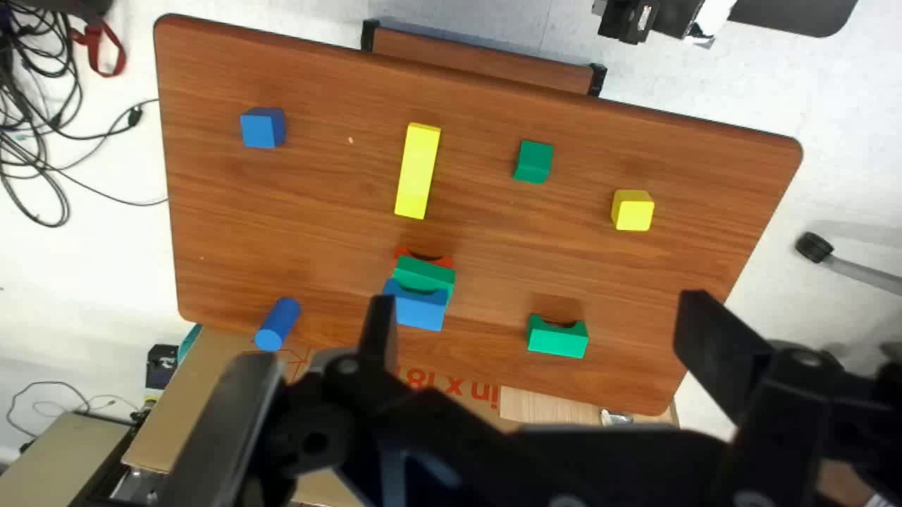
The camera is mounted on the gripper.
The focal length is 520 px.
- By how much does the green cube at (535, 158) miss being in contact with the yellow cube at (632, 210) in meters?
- approx. 0.069m
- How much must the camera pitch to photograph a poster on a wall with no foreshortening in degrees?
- approx. 61°
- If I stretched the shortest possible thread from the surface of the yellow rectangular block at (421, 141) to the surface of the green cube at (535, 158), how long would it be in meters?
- approx. 0.073m
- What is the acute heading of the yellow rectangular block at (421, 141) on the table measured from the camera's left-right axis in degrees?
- approx. 78°
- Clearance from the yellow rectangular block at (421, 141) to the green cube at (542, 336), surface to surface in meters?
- approx. 0.162m
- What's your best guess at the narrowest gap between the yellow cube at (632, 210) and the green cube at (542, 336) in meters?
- approx. 0.123m
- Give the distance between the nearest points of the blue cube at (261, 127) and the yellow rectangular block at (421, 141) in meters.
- approx. 0.110m
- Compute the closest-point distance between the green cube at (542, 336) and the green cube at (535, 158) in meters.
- approx. 0.154m
